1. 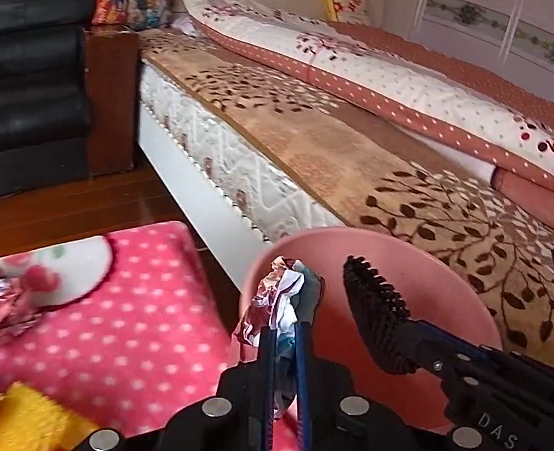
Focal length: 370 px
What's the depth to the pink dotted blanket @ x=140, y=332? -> ~10.0 inches.
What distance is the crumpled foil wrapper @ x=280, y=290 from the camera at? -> ~5.4 inches.
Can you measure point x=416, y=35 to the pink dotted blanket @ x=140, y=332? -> ~127.0 inches.
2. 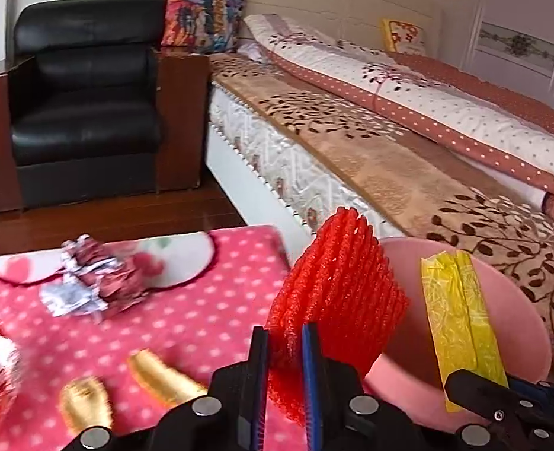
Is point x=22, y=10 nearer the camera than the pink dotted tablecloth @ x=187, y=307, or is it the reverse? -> The pink dotted tablecloth @ x=187, y=307.
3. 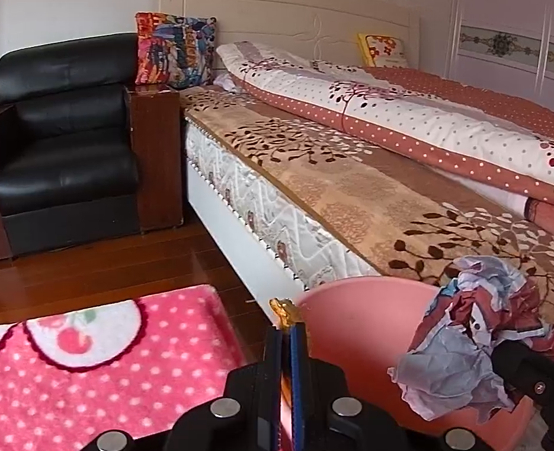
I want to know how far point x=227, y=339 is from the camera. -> ~12.5 inches.
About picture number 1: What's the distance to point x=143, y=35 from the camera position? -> ~50.9 inches.
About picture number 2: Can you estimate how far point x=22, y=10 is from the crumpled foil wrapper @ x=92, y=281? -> ~72.8 inches.
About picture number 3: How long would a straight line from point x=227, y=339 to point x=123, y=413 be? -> ~4.6 inches.
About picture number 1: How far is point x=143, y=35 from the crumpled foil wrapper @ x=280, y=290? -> ~59.7 inches.
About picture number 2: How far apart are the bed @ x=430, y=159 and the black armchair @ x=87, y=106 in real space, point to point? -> ~45.8 inches.
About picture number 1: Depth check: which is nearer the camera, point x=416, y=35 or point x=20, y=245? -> Point x=20, y=245.
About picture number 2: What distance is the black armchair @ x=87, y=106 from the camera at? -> ~46.1 inches.
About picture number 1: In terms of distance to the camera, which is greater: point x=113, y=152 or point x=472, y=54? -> Point x=472, y=54.
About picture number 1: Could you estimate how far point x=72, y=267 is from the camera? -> ~10.9 inches.
